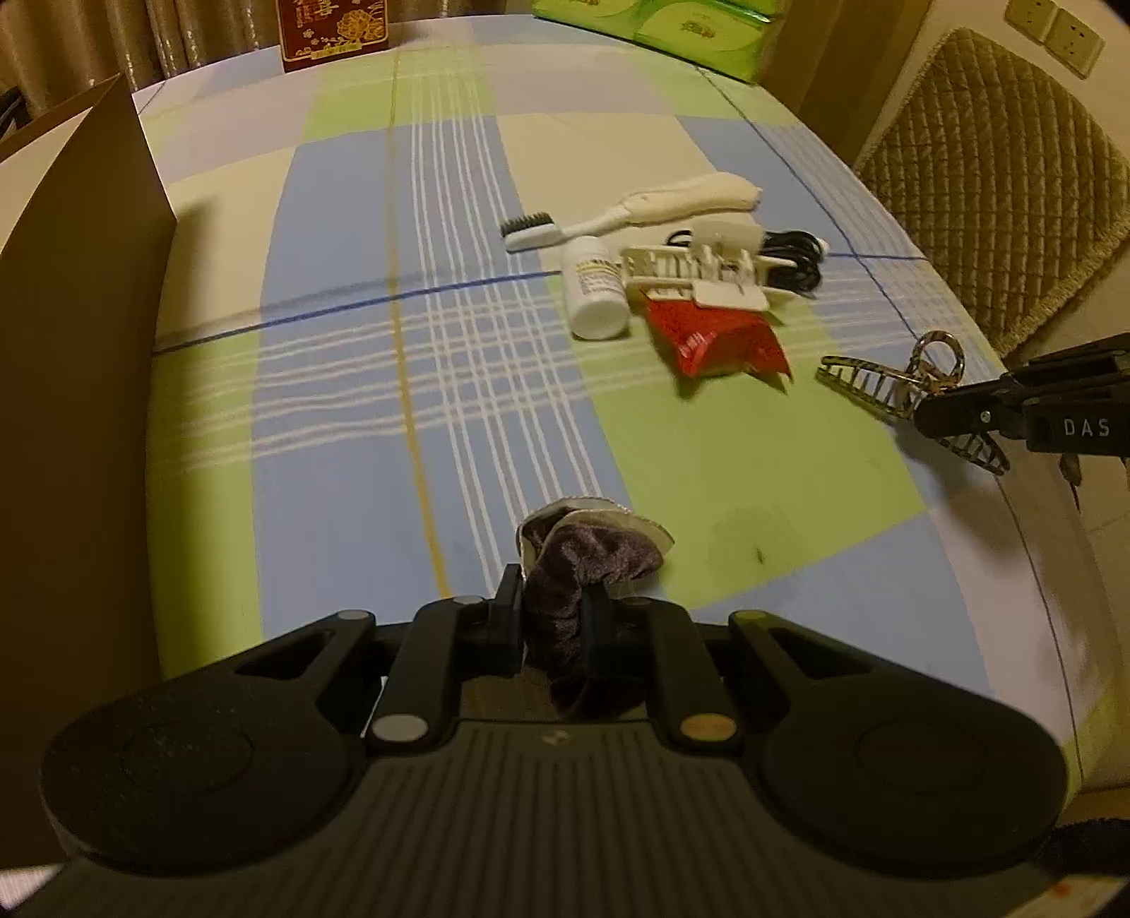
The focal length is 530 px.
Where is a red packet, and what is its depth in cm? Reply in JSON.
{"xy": [714, 339], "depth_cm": 21.1}
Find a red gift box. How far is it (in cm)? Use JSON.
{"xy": [331, 27], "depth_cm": 33.5}
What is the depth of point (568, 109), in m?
0.34
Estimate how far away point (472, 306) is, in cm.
23.7
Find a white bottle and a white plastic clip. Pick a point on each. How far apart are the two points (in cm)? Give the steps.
White bottle: at (597, 297), depth ≈ 21.7 cm
White plastic clip: at (698, 276), depth ≈ 22.1 cm
Gap in the image plane ≈ 4.8 cm
Depth gap = 22.1 − 21.7 = 0.4 cm
Total distance = √(gap in the image plane² + depth gap²) = √(4.8² + 0.4²) = 4.8 cm
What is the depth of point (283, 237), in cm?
25.0
